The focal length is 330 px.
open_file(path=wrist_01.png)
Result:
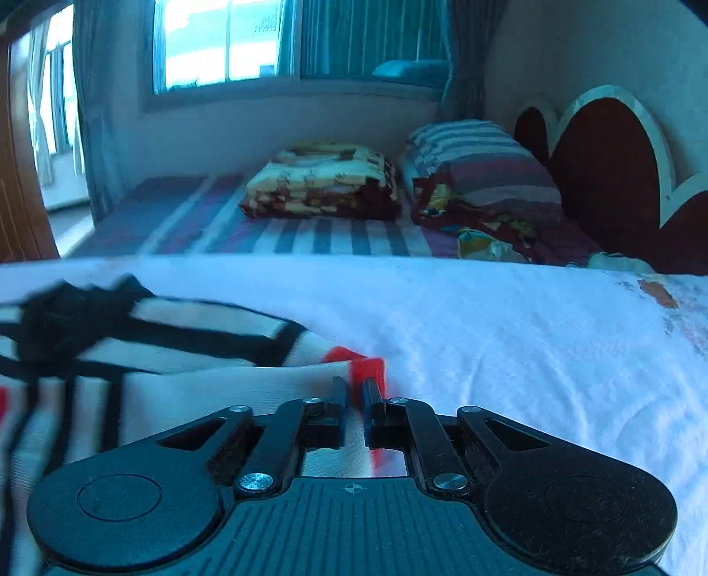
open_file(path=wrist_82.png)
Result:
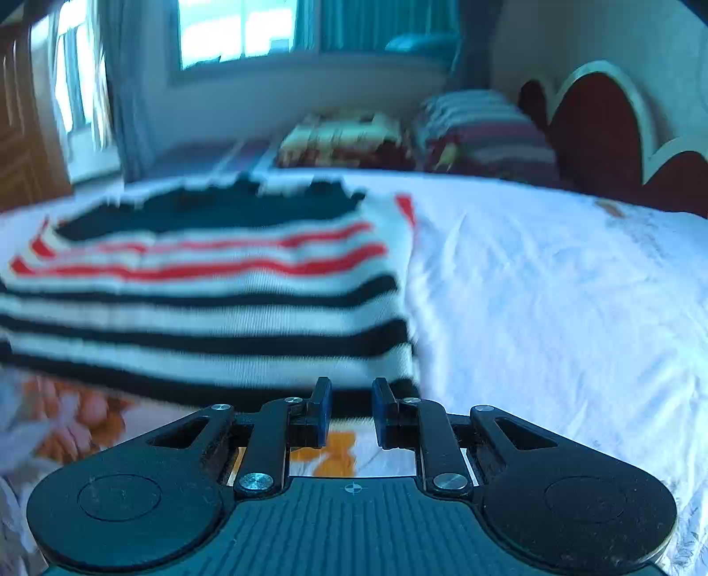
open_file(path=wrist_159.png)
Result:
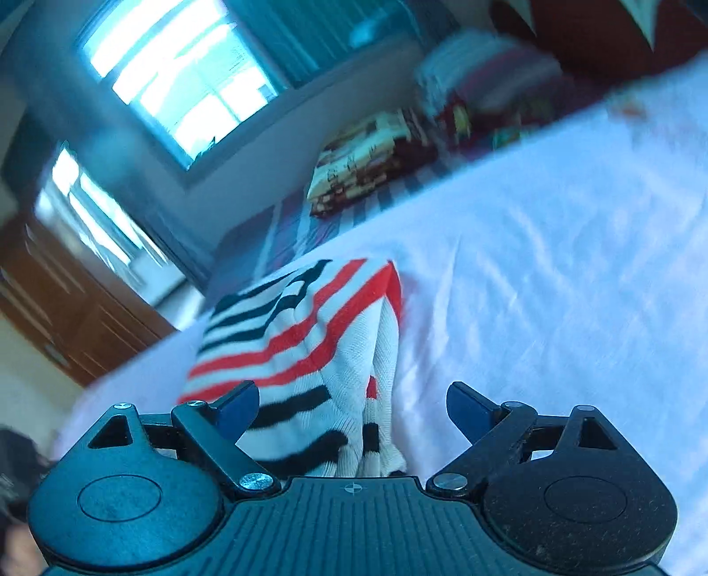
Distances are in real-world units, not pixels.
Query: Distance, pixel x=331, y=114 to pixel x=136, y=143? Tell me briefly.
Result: roughly 117.7 cm
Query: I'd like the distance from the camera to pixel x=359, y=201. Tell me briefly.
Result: About 112.8 cm from the camera.
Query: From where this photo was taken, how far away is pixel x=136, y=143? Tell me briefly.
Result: Around 146.2 cm.
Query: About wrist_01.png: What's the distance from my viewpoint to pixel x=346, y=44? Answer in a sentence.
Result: The depth is 126.9 cm.
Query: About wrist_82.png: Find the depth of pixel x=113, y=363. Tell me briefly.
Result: 16.4 cm.
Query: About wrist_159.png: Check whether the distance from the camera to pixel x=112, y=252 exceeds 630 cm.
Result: No.
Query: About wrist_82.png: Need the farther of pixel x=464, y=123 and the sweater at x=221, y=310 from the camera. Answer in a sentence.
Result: The farther one is pixel x=464, y=123.
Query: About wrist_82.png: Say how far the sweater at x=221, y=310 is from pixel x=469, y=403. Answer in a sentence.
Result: It comes to 15.9 cm.
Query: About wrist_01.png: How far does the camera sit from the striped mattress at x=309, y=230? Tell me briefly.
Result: Around 93.5 cm.
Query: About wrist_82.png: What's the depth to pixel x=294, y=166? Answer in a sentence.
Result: It's about 110.8 cm away.
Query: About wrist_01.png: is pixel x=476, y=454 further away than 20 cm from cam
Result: No.
